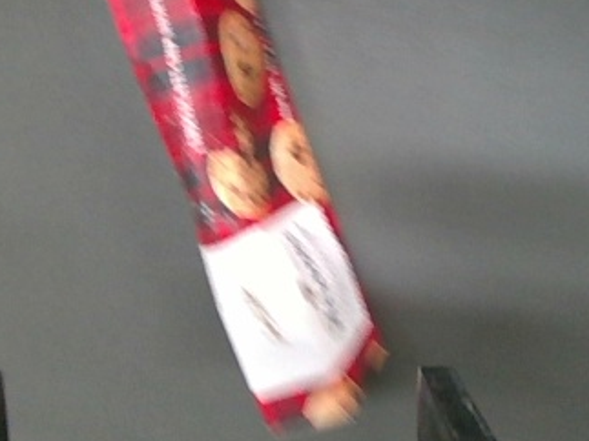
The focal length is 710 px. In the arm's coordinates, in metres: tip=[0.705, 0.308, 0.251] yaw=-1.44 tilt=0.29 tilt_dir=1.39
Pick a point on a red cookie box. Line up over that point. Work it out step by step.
Red cookie box: at (237, 174)
Going straight down, the gripper lands at: (356, 203)
Error right in the picture: about -0.047 m
Error up in the picture: about 0.024 m
Picture right, in the arm's axes = (cos(yaw), sin(yaw)) = (cos(-1.44), sin(-1.44)) = (0.130, -0.991)
Picture up, in the arm's axes = (-sin(yaw), cos(yaw)) = (0.991, 0.130)
Move = error right * picture right + error up * picture up = -0.047 * (0.130, -0.991) + 0.024 * (0.991, 0.130) = (0.018, 0.050) m
Goal = tip + move = (0.705, 0.308) + (0.018, 0.050) = (0.723, 0.358) m
Length of the move = sqrt(0.018^2 + 0.050^2) = 0.053 m
Lined up to begin with (within 0.02 m)? 0.053 >= 0.02, so no
